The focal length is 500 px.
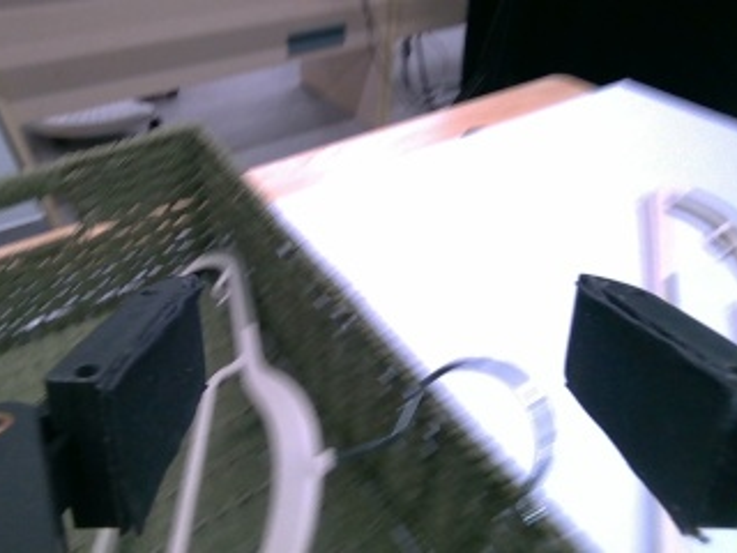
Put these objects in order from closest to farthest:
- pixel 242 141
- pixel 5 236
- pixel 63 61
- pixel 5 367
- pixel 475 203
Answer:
pixel 5 367 < pixel 475 203 < pixel 63 61 < pixel 5 236 < pixel 242 141

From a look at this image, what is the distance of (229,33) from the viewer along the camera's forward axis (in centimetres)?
135.3

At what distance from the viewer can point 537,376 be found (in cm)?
33.0

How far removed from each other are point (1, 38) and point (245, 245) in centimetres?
119.1

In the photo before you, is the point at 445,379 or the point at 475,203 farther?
the point at 475,203

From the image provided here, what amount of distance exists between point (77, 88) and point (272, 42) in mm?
551

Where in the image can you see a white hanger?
[284,425]

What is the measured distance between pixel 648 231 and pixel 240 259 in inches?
13.89

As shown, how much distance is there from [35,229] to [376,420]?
1427 millimetres

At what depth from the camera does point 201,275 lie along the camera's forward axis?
37.4cm

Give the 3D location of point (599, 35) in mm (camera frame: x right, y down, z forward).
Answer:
(538, -563, 1200)

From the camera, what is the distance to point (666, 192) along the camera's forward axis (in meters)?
0.50

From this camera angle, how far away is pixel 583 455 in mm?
291

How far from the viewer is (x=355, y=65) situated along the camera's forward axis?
71.16 inches

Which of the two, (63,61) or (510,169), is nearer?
(510,169)

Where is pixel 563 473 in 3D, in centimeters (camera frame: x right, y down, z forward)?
(10.6, 10.8, 28.1)

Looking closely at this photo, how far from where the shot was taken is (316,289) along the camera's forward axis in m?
0.23

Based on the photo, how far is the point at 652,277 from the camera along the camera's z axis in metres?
0.41
